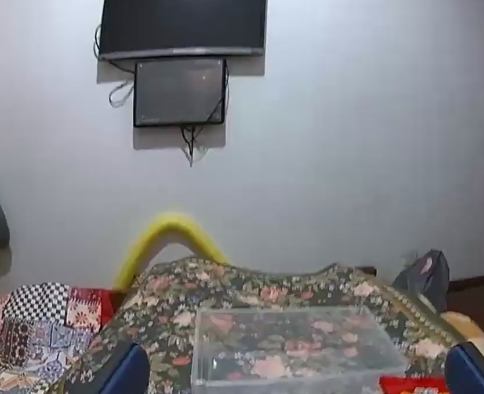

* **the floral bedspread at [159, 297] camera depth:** 0.70 m
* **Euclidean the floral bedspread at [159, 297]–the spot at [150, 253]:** 0.95 m
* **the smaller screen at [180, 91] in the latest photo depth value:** 1.46 m
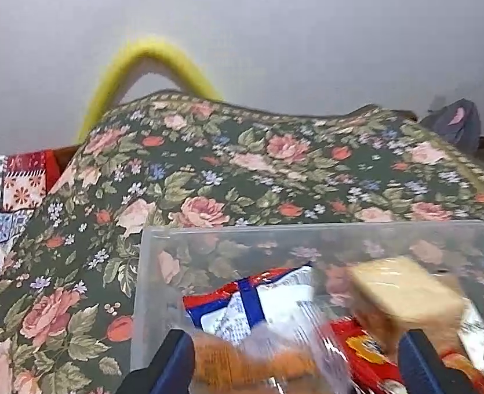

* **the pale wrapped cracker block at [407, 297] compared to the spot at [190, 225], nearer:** the pale wrapped cracker block at [407, 297]
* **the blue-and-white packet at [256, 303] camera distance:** 0.20 m
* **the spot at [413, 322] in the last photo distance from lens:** 0.17 m
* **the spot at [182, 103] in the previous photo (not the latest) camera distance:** 1.47 m
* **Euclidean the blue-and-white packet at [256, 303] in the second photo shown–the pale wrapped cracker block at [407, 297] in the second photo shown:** 0.09 m
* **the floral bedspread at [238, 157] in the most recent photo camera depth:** 0.47 m
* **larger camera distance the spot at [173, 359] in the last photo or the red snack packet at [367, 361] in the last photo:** the red snack packet at [367, 361] in the last photo
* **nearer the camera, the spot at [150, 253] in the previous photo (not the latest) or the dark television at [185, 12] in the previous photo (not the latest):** the dark television at [185, 12] in the previous photo (not the latest)
